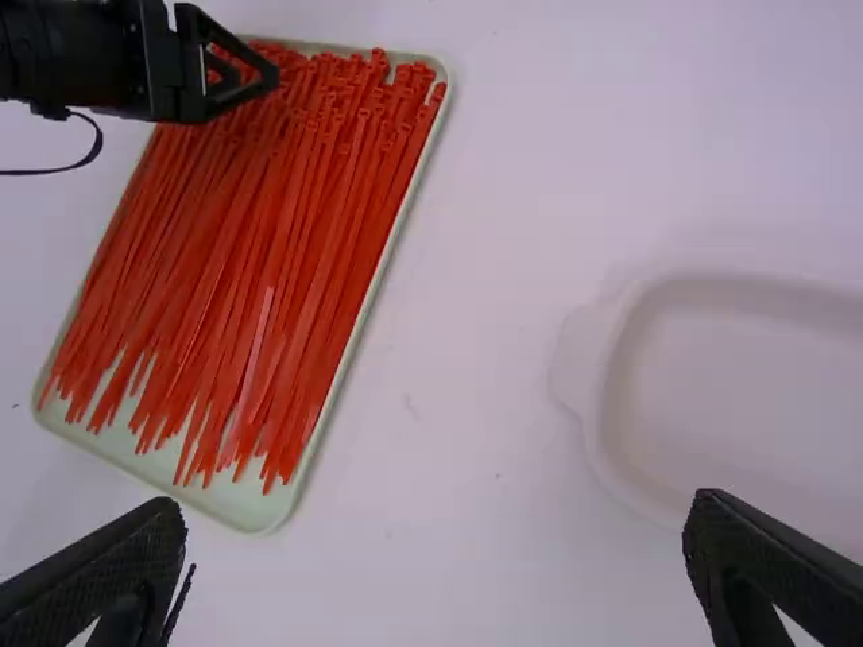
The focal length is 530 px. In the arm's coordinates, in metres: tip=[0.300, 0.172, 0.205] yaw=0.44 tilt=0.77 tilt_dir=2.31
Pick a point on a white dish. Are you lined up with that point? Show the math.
White dish: at (734, 386)
Going straight down, the gripper lands at: (549, 493)
Error right in the image ~ 0.110 m
Error up in the image ~ 0.059 m
Image right, in the arm's axes = (cos(yaw), sin(yaw)) = (cos(0.44), sin(0.44)) = (0.905, 0.426)
Image up, in the arm's axes = (-sin(yaw), cos(yaw)) = (-0.426, 0.905)
Move = error right * image right + error up * image up = 0.110 * (0.905, 0.426) + 0.059 * (-0.426, 0.905) = (0.074, 0.100) m
Goal = tip + move = (0.300, 0.172) + (0.074, 0.100) = (0.374, 0.272) m
Length of the move = sqrt(0.074**2 + 0.100**2) = 0.124 m
Lined up (within 0.02 m)? 0.124 >= 0.02, so no
